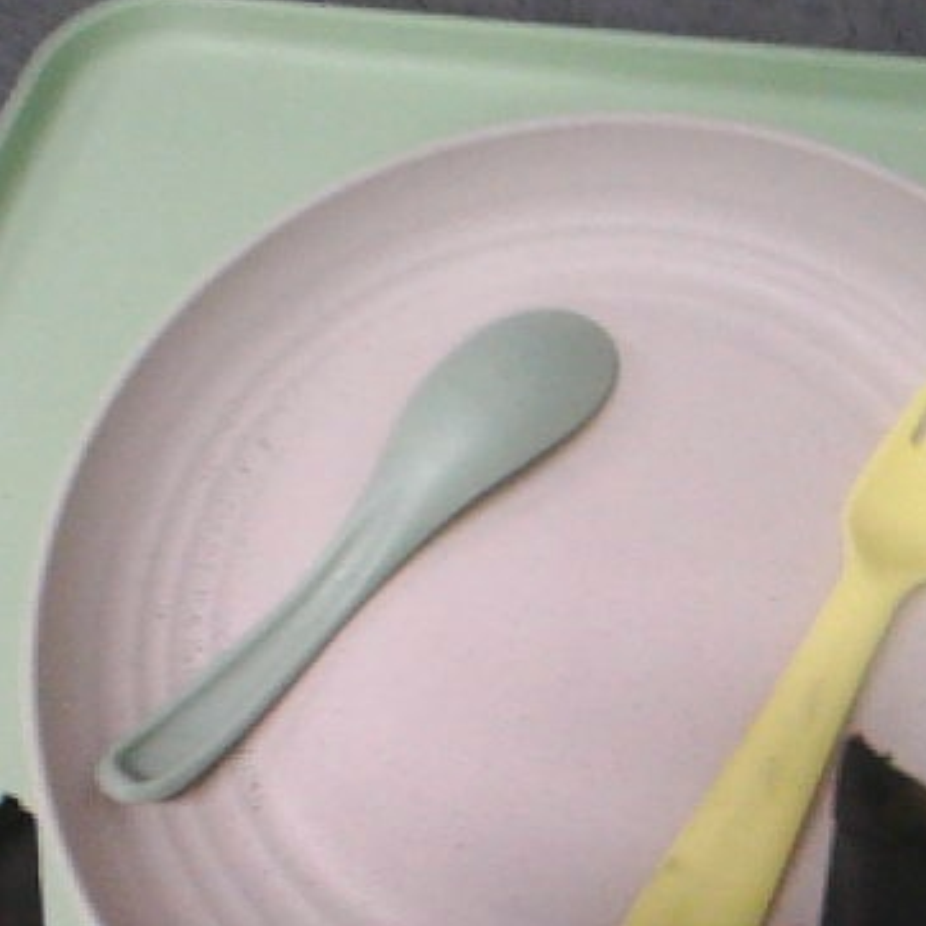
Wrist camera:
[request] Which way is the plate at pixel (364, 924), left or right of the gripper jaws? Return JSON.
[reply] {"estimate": "left"}
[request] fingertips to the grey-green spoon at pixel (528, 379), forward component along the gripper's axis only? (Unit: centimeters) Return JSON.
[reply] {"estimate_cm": 17.8}
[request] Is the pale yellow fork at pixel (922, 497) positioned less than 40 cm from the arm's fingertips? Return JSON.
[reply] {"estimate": true}
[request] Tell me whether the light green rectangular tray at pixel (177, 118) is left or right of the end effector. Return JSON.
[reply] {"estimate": "left"}
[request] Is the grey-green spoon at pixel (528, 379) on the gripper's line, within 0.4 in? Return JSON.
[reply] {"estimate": false}
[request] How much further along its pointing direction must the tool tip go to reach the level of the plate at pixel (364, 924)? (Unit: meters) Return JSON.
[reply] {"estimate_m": 0.108}
